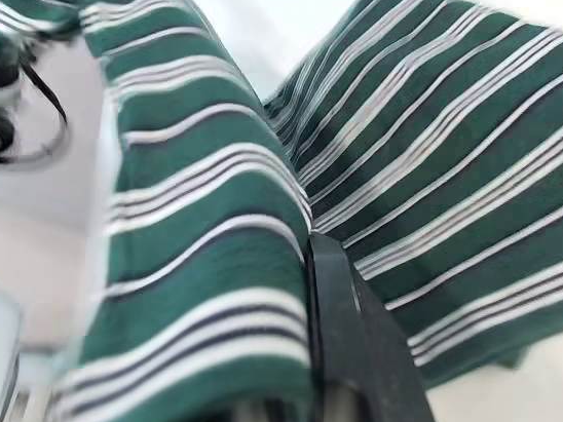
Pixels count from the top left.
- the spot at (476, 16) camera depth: 15 cm
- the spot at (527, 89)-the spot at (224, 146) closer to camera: the spot at (224, 146)
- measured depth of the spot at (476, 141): 13 cm
